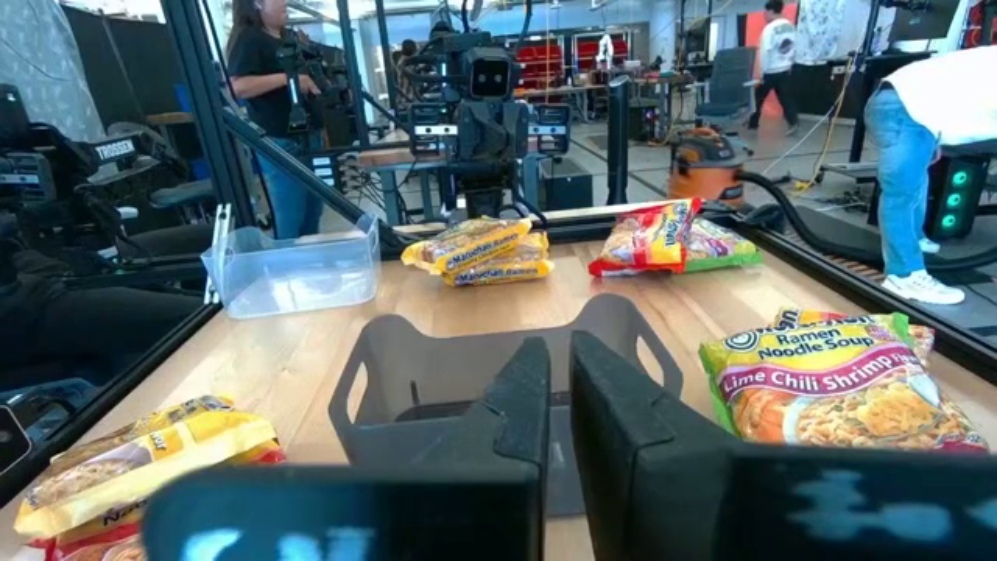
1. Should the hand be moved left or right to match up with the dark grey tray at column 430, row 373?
Left
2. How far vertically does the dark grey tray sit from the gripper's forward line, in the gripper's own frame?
14.2 cm down
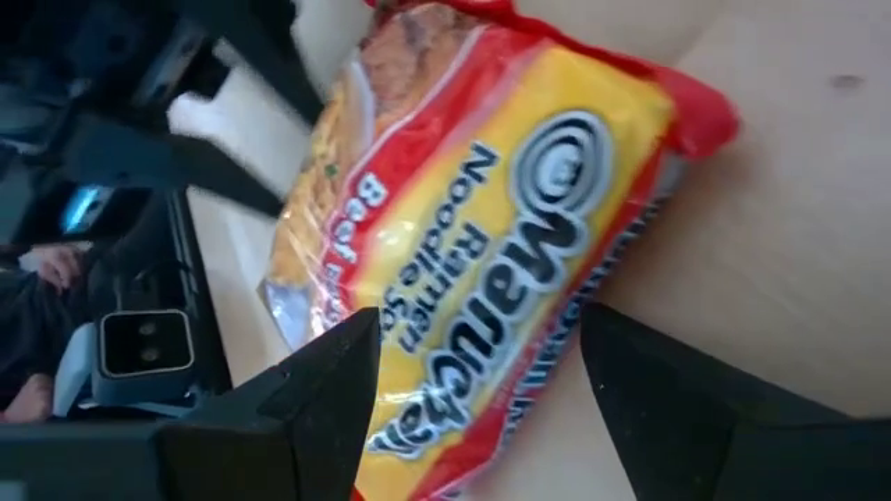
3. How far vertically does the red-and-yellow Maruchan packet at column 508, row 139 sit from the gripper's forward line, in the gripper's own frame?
4.5 cm up
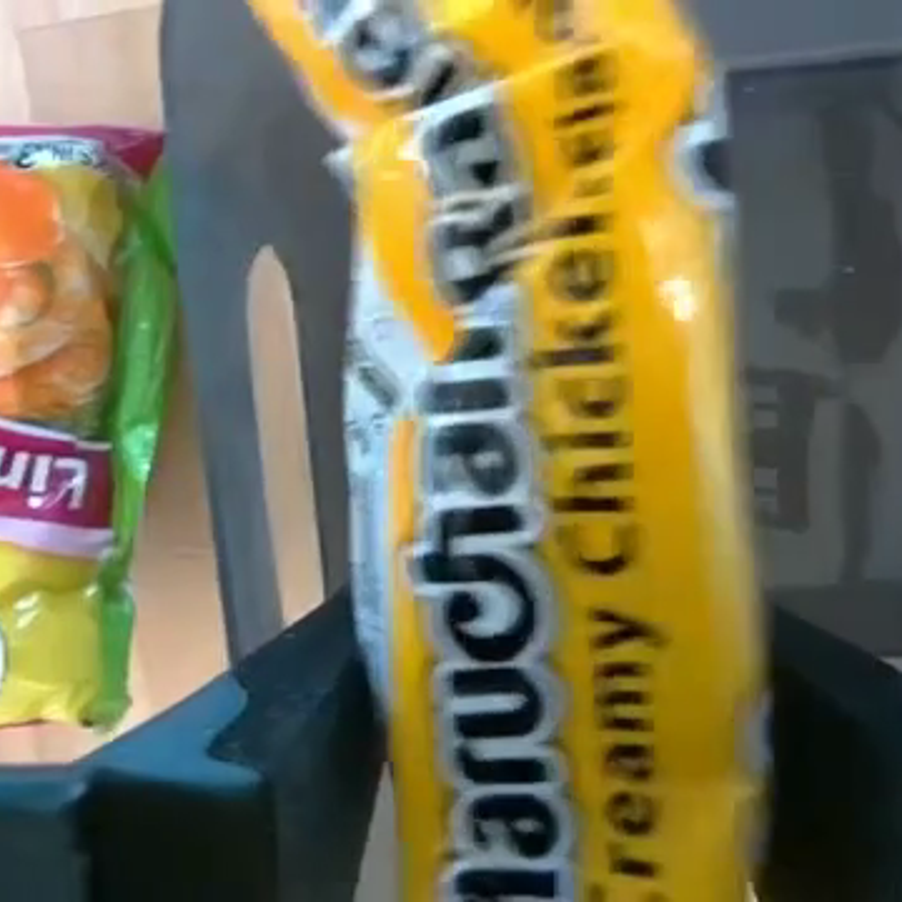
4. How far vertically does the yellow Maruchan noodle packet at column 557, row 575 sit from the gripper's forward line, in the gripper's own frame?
2.5 cm up
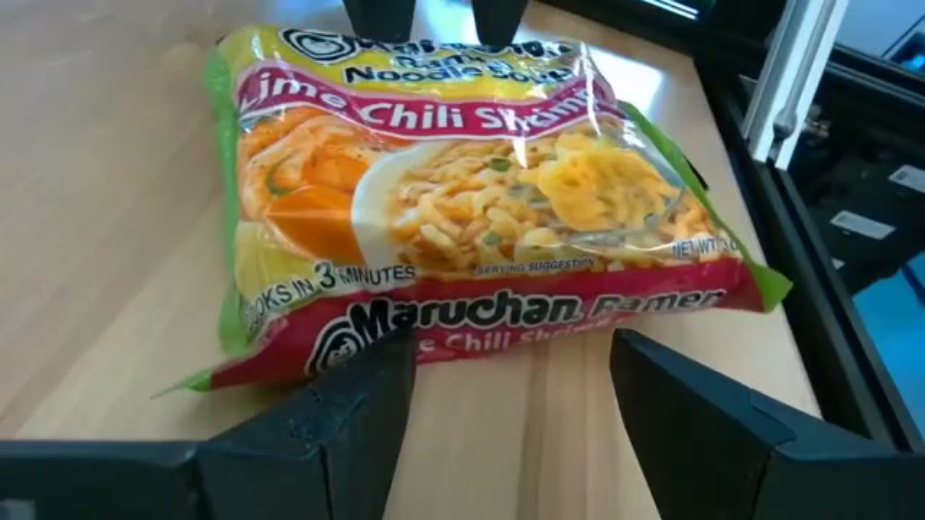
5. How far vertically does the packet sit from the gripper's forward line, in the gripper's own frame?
3.2 cm up
